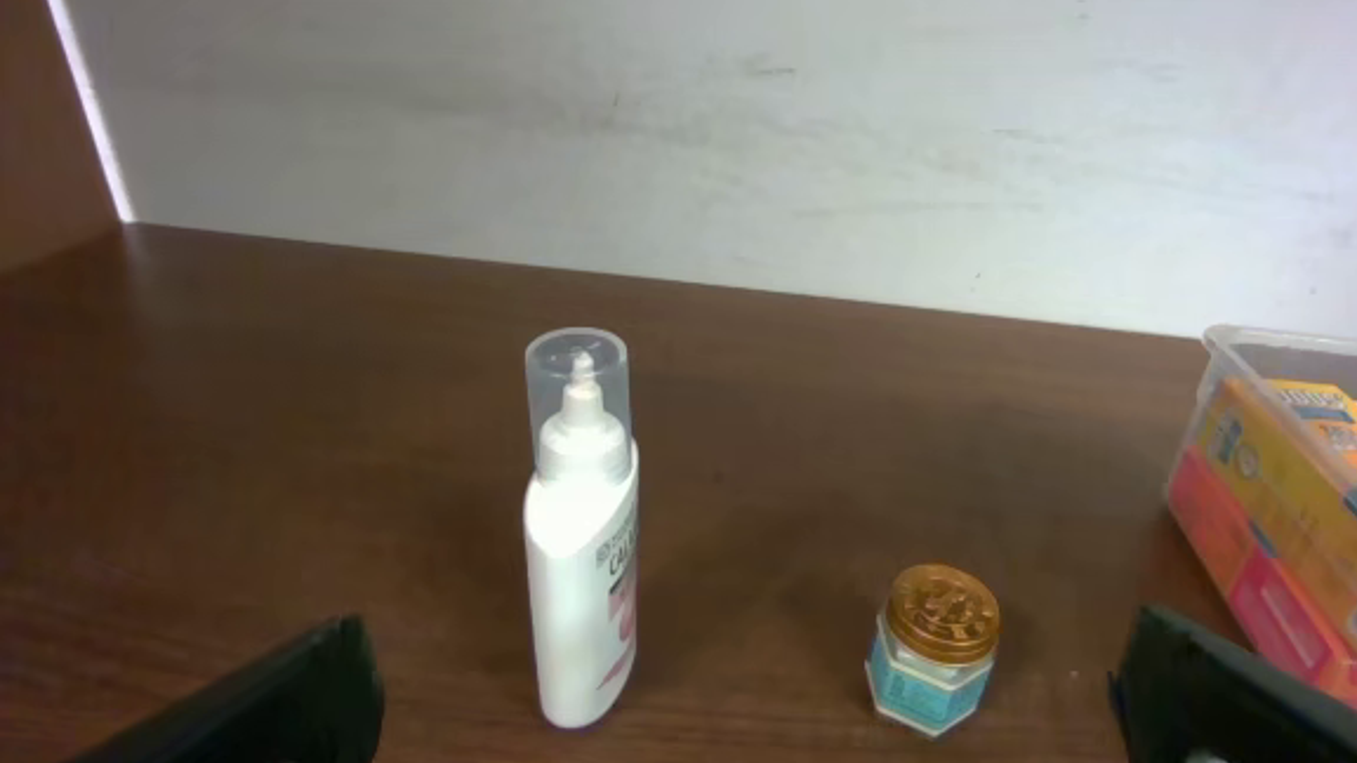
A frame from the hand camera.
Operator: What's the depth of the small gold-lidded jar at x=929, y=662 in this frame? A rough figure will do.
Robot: 26 cm
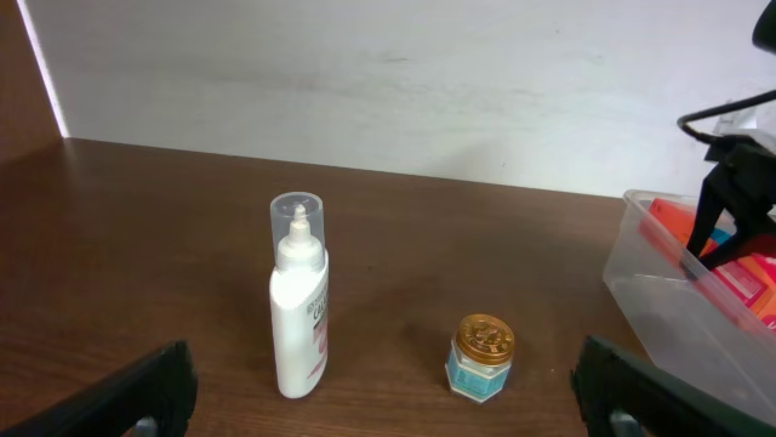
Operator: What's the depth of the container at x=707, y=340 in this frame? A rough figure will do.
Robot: 28 cm
